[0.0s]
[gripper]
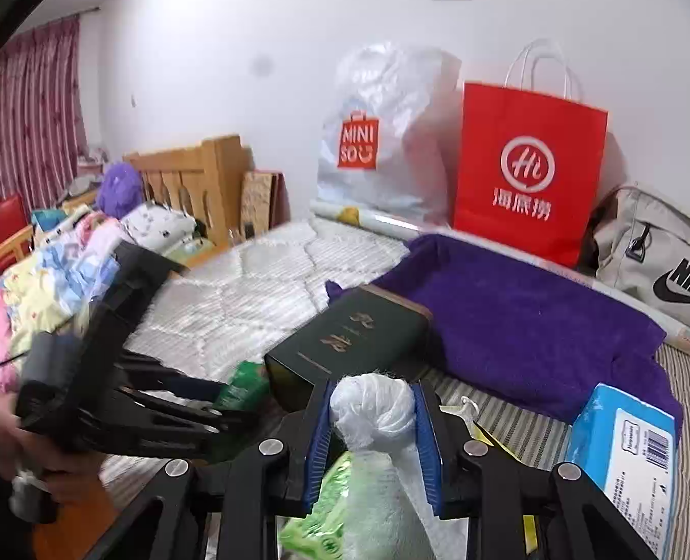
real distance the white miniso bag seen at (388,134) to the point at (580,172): 30.0 cm
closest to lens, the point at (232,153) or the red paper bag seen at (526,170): the red paper bag seen at (526,170)
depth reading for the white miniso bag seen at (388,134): 45.8 cm
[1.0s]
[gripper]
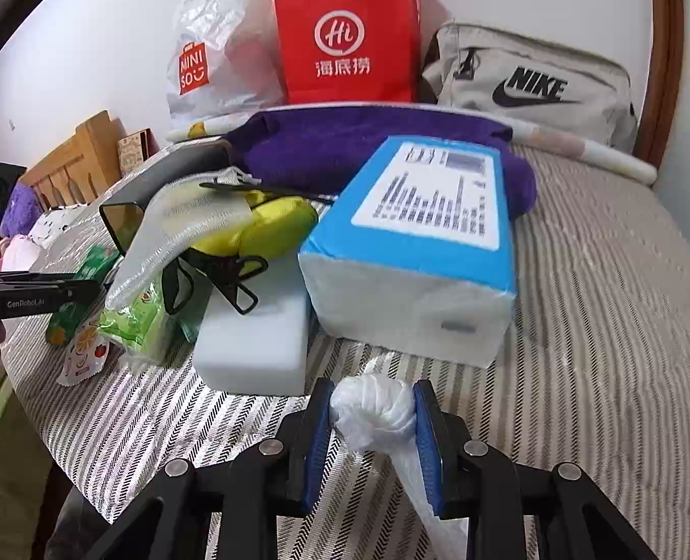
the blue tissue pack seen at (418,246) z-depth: 12.0 cm
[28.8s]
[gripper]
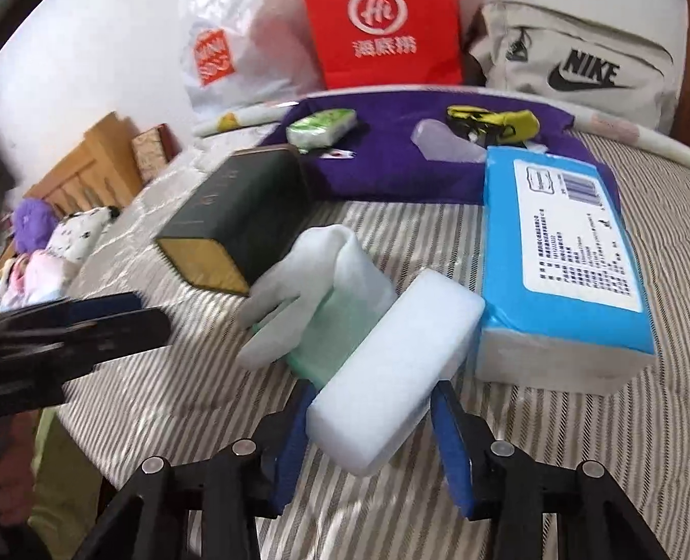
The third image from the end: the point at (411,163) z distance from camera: 47.3 cm
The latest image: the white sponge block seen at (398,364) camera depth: 10.3 cm
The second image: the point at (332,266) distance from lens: 12.5 cm
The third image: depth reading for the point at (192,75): 44.6 cm
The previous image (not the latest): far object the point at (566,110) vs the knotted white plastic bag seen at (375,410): the point at (566,110)
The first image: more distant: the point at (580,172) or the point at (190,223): the point at (190,223)
